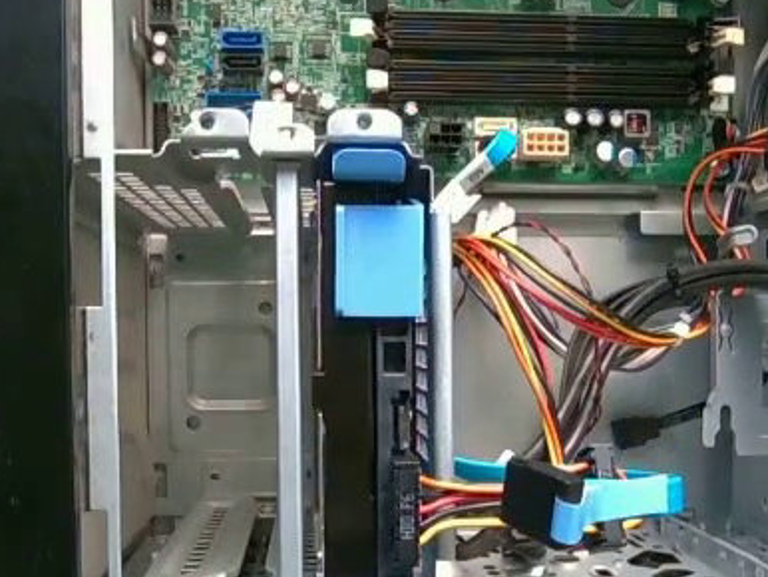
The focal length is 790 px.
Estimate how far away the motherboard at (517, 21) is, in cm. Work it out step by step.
Actual size ~ 23.2 cm
Edges: (148, 21), (717, 21)
Size in pixels = 717 - 148 = 569 px
Depth = focal length * actual size / size in pixels = 790 * 23.2 / 569 = 32.2 cm
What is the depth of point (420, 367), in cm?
19.9
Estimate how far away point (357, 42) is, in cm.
32.6
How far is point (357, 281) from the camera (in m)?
0.186
